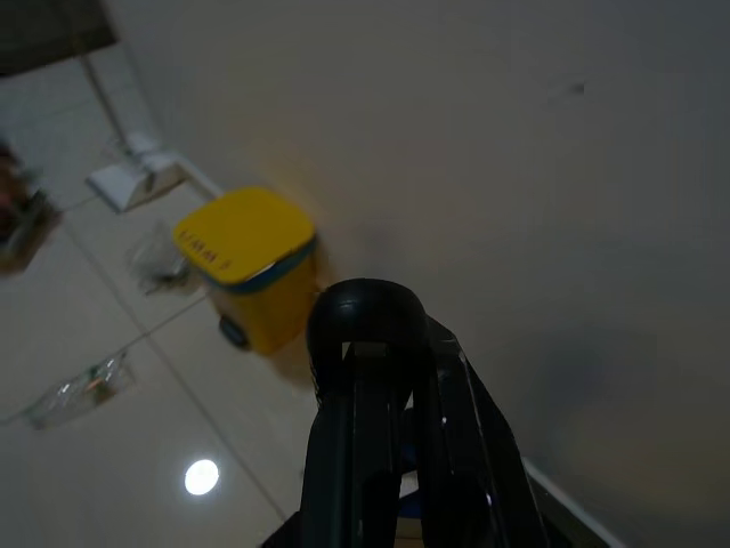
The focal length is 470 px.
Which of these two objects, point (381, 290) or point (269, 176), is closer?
point (381, 290)

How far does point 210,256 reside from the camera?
81.5 cm

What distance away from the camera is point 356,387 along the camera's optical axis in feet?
0.258

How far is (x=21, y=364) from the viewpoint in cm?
94.0

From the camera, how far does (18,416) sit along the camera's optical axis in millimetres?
885

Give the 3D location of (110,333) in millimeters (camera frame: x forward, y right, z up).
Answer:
(990, -558, -129)

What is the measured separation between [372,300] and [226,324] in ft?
3.108

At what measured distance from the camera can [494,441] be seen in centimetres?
7.0

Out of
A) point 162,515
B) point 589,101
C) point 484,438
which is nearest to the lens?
point 484,438

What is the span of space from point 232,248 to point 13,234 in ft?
2.117

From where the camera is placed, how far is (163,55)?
934 millimetres

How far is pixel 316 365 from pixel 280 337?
88.9 centimetres

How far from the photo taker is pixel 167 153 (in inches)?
49.05

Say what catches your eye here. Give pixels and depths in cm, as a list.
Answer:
- yellow bin (250, 264): 80.4 cm

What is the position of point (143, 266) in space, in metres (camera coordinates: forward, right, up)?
(1.033, -0.507, 0.016)

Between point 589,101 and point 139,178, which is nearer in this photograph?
point 589,101

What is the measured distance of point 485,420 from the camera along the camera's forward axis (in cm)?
7.4

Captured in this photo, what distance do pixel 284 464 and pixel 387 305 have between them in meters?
0.862
